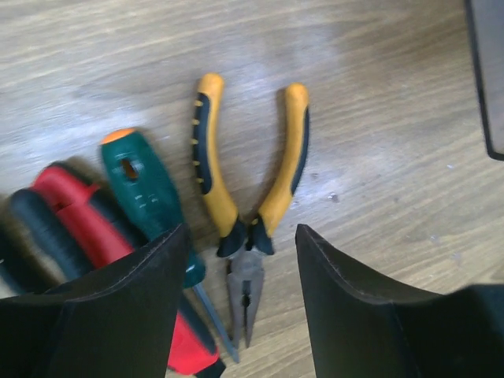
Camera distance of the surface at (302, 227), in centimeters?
13.9 centimeters.

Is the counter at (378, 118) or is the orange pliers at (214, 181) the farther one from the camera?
The counter is further.

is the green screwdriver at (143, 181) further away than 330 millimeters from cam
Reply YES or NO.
NO

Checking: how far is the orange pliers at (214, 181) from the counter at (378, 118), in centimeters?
The distance is about 10.9 centimeters.

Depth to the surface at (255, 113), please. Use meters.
0.170 meters from the camera.

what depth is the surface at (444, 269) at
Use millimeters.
Maybe 233 millimeters.

